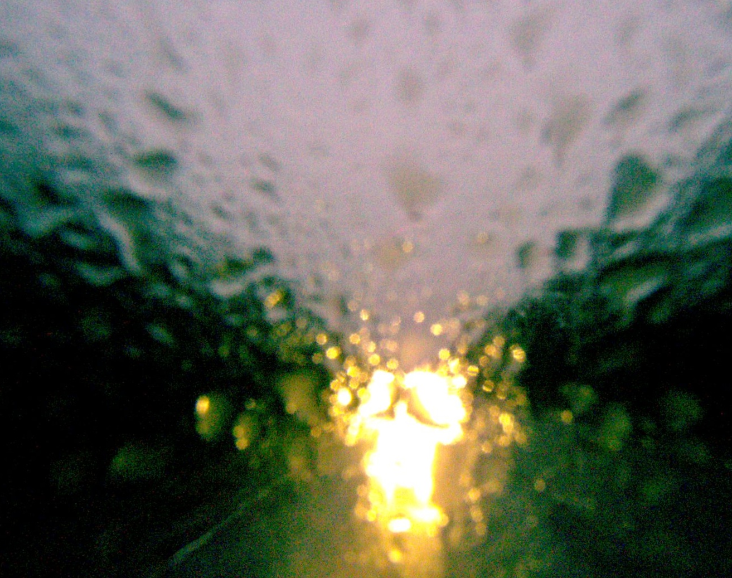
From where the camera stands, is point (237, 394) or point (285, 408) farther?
point (285, 408)

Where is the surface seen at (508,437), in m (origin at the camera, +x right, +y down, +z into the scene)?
(4.08, 4.20, 13.89)

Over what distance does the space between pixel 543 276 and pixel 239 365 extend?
23412 millimetres

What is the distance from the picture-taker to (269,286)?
70.6 m

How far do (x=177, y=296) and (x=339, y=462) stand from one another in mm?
18760

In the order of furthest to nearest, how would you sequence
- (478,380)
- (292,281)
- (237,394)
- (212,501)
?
(478,380) > (292,281) > (237,394) > (212,501)

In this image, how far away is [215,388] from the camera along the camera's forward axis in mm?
22921

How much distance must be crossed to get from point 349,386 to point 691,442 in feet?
154

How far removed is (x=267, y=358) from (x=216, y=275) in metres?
21.4

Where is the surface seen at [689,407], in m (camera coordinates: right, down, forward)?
(10.81, 3.84, 15.73)

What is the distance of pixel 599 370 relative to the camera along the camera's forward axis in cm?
2708

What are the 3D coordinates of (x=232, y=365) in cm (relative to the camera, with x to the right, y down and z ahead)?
(-711, 410, 2745)

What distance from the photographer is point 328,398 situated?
42.3m

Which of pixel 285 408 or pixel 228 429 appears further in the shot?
pixel 285 408

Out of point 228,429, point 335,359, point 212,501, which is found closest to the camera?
point 212,501

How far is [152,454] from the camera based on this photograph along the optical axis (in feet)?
46.1

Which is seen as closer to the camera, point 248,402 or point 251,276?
point 248,402

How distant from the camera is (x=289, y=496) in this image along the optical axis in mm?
7403

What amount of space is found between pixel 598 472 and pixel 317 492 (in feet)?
15.9

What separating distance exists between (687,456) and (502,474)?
418 centimetres

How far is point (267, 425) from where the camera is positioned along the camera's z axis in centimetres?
2701

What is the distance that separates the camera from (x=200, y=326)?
1152 inches

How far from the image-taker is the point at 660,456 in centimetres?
951
